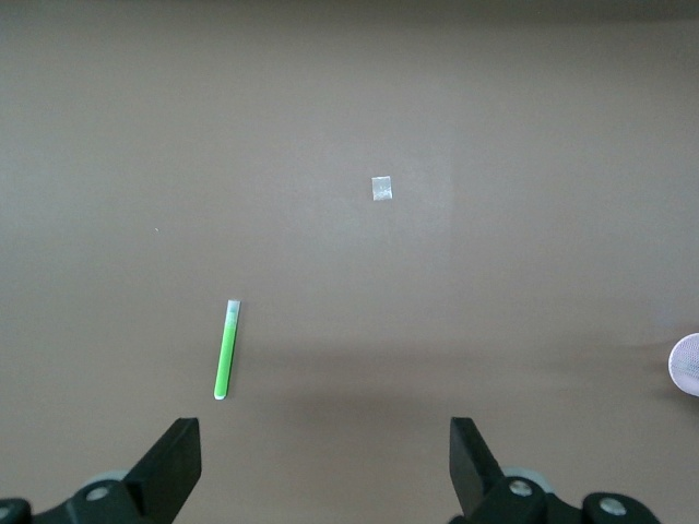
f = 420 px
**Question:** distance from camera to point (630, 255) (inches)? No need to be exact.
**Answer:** Roughly 21 inches

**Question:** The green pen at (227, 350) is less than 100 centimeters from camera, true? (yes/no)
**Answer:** Yes

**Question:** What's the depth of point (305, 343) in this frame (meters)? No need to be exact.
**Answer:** Roughly 0.56 meters

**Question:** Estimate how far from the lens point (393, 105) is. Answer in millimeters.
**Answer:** Roughly 548 millimeters

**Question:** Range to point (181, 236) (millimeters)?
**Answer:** Roughly 560 millimeters

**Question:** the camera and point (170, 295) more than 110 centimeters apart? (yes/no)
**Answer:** No

